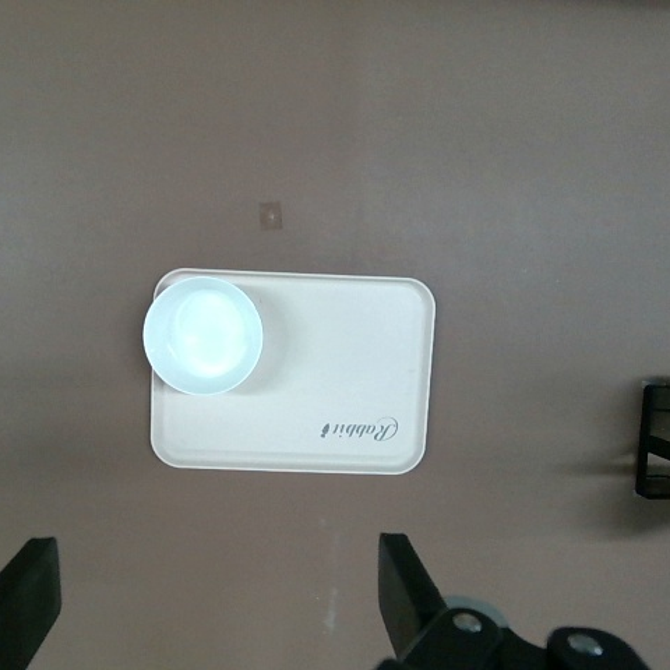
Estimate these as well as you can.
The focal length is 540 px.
<question>The distance from the gripper fingertips to the wider white cup at (203, 331) is what?
A: 22.3 centimeters B: 41.9 centimeters</question>
<answer>B</answer>
